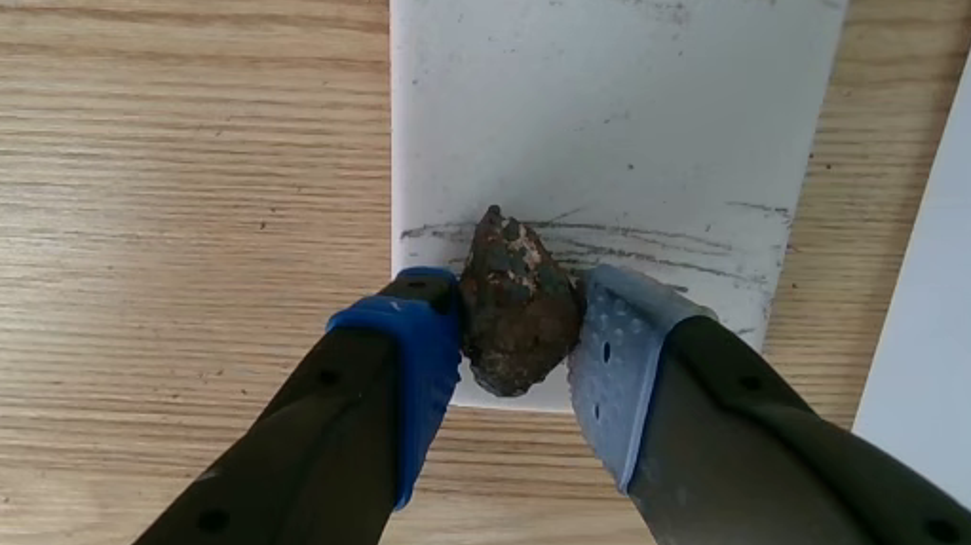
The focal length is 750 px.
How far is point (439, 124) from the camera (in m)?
0.10
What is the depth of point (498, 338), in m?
0.13
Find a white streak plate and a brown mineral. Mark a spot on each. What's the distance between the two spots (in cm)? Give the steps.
White streak plate: pixel (633, 78), depth ≈ 9.9 cm
Brown mineral: pixel (514, 302), depth ≈ 12.6 cm
Offset across the image ≈ 3.3 cm
Depth offset = 12.6 - 9.9 = 2.7 cm
Total distance = sqrt(offset across the image^2 + depth offset^2) = sqrt(3.3^2 + 2.7^2) = 4.3 cm
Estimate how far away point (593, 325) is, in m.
0.13
